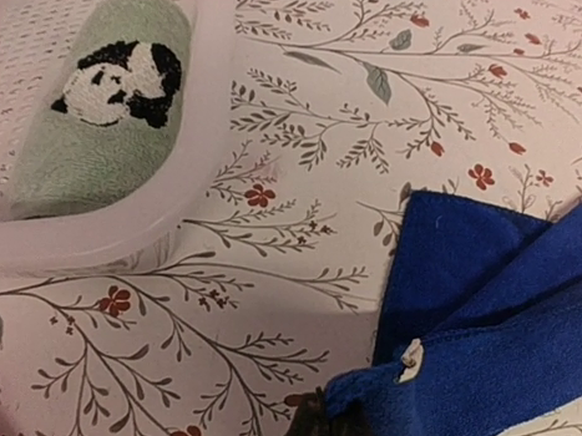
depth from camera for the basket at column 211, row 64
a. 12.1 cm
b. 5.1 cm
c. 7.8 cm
a.
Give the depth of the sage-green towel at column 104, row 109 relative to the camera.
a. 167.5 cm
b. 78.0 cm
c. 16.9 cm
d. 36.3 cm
c.
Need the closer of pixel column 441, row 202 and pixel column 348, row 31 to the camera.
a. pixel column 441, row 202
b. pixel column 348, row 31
a.
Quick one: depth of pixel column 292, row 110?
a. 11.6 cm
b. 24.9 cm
b.
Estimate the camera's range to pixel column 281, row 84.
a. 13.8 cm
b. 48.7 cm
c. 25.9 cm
c.
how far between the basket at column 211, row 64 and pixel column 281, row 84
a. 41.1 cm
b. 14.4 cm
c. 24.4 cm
b.
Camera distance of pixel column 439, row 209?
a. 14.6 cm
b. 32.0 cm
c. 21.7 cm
c.
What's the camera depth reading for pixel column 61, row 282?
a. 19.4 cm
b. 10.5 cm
a.
